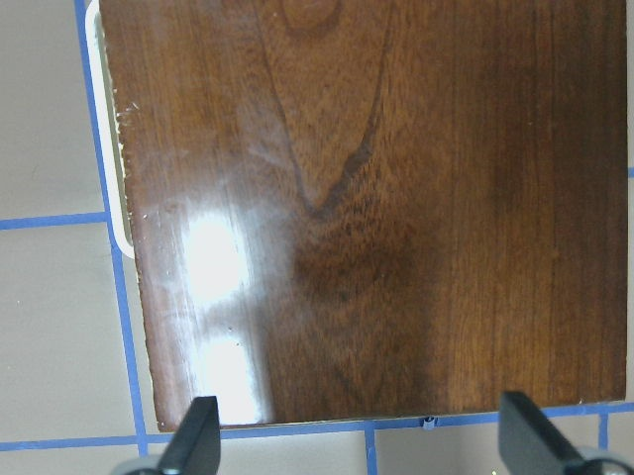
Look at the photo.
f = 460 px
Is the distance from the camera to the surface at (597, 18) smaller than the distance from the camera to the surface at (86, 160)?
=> yes
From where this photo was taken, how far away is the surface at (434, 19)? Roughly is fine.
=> 22cm
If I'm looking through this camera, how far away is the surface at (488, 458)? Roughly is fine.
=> 48cm
